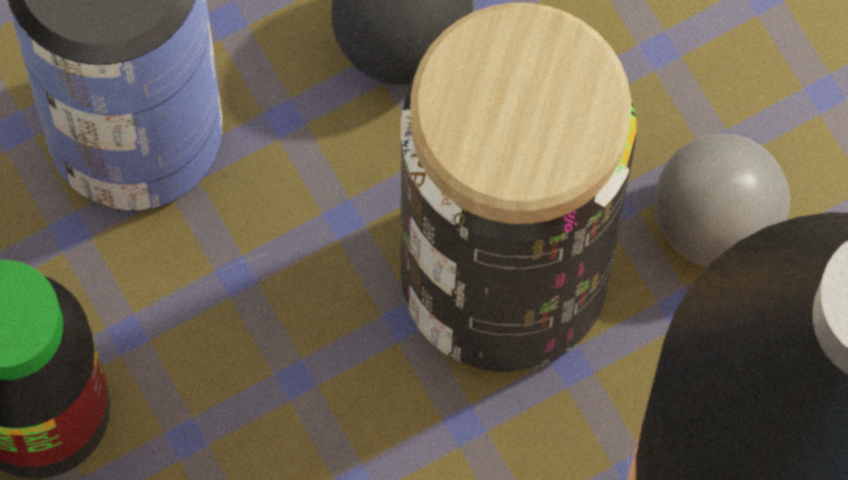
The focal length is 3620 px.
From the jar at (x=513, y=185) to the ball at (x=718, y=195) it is one hundred thirty-six millimetres.
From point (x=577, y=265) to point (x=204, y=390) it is one hundred forty-three millimetres.
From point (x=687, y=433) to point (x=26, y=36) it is two hundred forty-four millimetres.
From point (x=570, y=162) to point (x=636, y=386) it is one hundred fifty-seven millimetres.
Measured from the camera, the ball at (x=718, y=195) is one thousand forty-eight millimetres away.
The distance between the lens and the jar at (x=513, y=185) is nine hundred twenty-eight millimetres.
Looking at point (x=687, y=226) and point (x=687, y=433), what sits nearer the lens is point (x=687, y=433).
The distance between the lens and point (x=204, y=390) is one thousand seventy millimetres.
